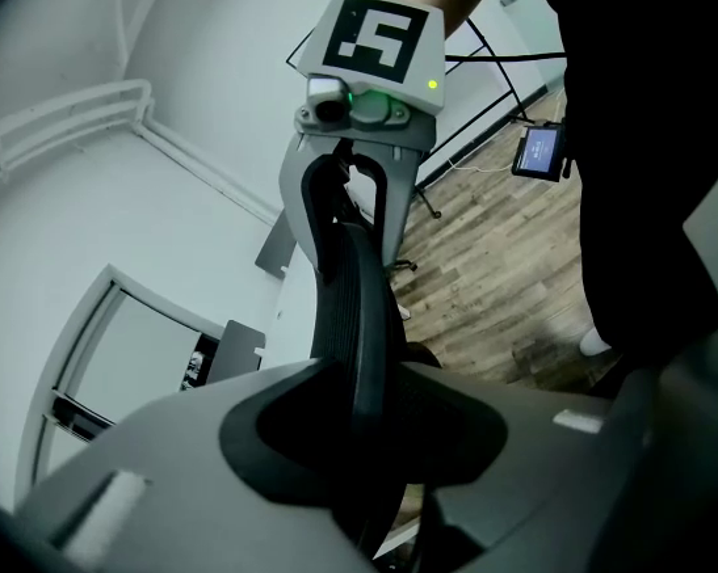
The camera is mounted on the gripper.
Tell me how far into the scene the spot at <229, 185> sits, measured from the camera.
Around 1.49 meters
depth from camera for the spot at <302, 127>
Around 0.11 meters
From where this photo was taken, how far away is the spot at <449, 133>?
Around 1.43 meters
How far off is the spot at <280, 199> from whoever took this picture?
Around 1.83 meters
